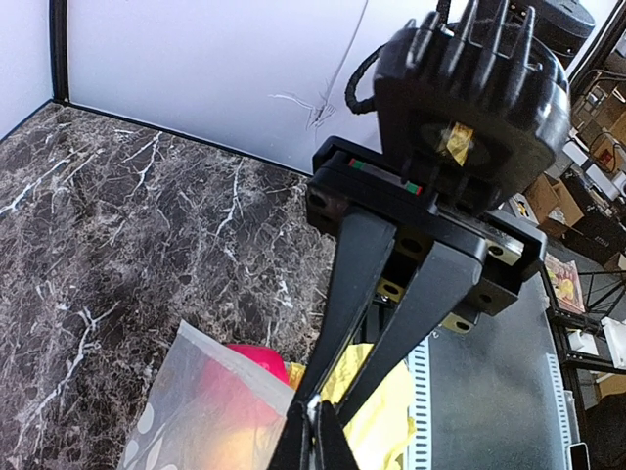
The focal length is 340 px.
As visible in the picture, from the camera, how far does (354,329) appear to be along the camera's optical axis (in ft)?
0.38

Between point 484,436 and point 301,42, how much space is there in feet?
2.33

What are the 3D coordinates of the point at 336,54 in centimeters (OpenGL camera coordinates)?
(5.7, 32.0, -53.0)

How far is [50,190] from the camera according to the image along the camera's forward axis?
424mm

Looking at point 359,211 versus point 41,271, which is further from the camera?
point 41,271

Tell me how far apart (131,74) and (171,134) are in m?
0.17

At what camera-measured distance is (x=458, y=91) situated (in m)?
0.04

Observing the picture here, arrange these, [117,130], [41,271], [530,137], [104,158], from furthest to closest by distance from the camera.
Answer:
[117,130] → [104,158] → [41,271] → [530,137]

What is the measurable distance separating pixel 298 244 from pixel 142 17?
524 mm

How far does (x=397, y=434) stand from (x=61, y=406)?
1.121 feet

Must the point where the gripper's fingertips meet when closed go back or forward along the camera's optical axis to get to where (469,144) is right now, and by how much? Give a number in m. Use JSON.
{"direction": "back", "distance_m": 0.036}

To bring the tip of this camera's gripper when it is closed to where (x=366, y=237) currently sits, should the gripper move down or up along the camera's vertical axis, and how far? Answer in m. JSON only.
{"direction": "up", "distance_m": 0.054}

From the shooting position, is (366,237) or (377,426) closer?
(366,237)

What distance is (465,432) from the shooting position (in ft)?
1.29

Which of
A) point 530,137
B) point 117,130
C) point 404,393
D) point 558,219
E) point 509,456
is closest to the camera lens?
point 530,137

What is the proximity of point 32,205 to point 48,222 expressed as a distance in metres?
0.05

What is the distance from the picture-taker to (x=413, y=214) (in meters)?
0.11

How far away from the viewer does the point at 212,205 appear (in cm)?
51.9

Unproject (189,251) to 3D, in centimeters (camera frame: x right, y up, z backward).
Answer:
(-16.1, -2.0, -45.1)

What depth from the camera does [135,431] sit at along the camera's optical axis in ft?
0.92

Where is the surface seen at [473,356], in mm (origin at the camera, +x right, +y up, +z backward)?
(283, -201, -488)

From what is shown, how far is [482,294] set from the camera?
0.423ft

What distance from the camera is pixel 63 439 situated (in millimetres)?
244

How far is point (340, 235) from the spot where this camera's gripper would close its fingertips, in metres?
0.06

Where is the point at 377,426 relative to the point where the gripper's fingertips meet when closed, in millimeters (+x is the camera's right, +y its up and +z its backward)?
(52, -88, -129)

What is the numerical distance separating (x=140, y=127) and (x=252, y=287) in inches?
15.66

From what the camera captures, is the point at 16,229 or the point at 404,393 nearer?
the point at 404,393
